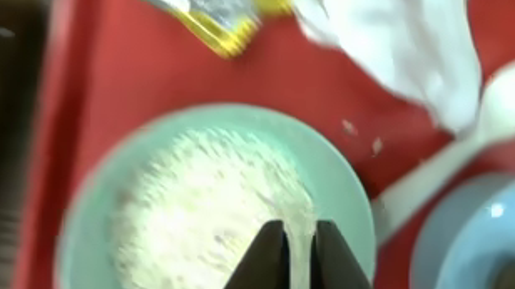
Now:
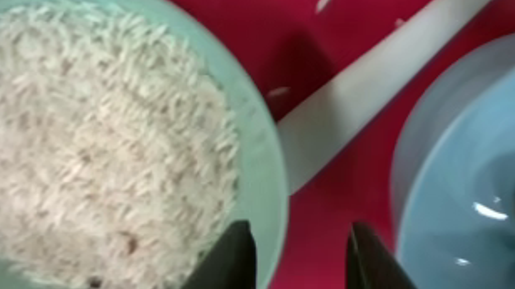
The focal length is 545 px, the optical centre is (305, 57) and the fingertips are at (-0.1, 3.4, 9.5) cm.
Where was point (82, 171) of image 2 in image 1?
[215, 247]
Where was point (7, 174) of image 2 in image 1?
[165, 245]
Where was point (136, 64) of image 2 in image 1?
[263, 175]
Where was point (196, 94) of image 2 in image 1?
[297, 198]
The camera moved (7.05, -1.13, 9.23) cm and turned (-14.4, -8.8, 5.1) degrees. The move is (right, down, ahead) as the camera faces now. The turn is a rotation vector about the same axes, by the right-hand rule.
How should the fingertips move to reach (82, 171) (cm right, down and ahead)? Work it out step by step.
In image 1: (215, 247)
Lens distortion: small
With the camera's turn undone = (215, 247) rotated by (14.4, 8.8, -5.1) degrees = (313, 105)
Disparity in x = 313 − 82 = 231 px
Pixels from centre = 313 − 305 = 8 px
Depth = (focal length × move right − pixels from centre × move ahead) / disparity = (545 × 7.05 − 8 × 9.23) / 231 = (3842.25 − 73.84) / 231 = 3768.41 / 231 = 16.3 cm
Right of the camera = (x − centre x) × depth / focal length = (82 − 305) × 16.3 / 545 = -6.7 cm
Down from the camera = (y − centre y) × depth / focal length = (171 − 57) × 16.3 / 545 = 3.4 cm
Offset = (right, down, depth) − fingertips = (-6.7, 3.4, 16.3) − (-0.1, 3.4, 9.5) = (-6.6, 0.0, 6.8) cm
Between the fingers? no
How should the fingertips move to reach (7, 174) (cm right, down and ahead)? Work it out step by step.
In image 1: (165, 245)
Lens distortion: small
With the camera's turn undone = (165, 245) rotated by (14.4, 8.8, -5.1) degrees = (267, 105)
Disparity in x = 267 − 7 = 260 px
Pixels from centre = 267 − 305 = -38 px
Depth = (focal length × move right − pixels from centre × move ahead) / disparity = (545 × 7.05 − (-38) × 9.23) / 260 = (3842.25 − (-350.74)) / 260 = 4192.99 / 260 = 16.1 cm
Right of the camera = (x − centre x) × depth / focal length = (7 − 305) × 16.1 / 545 = -8.8 cm
Down from the camera = (y − centre y) × depth / focal length = (174 − 57) × 16.1 / 545 = 3.5 cm
Offset = (right, down, depth) − fingertips = (-8.8, 3.5, 16.1) − (-0.1, 3.4, 9.5) = (-8.7, 0.1, 6.6) cm
Between the fingers? no
